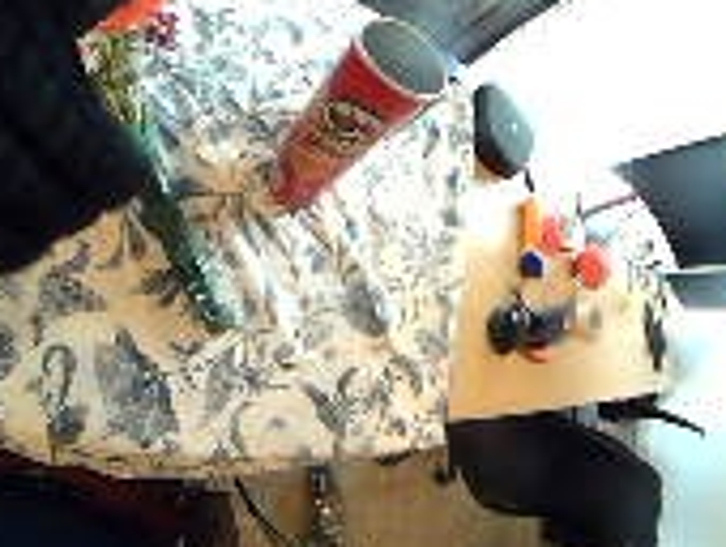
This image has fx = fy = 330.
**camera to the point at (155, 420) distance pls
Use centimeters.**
24 cm.

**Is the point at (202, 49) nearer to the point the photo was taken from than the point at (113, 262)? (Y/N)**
N.

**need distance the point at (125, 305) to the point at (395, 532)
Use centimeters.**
158 cm.

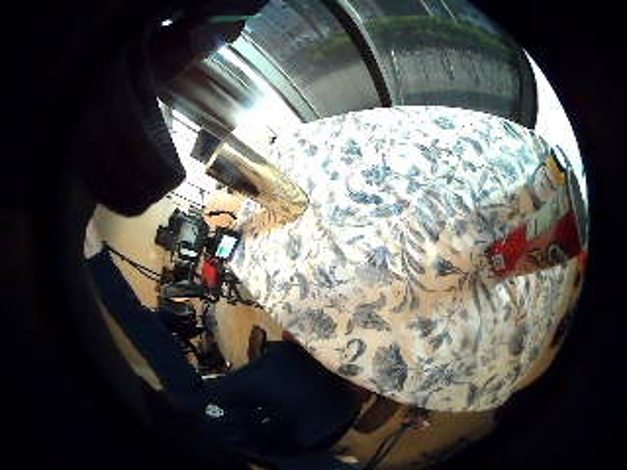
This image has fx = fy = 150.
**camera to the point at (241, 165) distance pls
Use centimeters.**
27 cm.

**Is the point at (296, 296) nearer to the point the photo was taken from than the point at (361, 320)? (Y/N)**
N.

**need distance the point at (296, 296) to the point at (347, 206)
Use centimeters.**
24 cm.

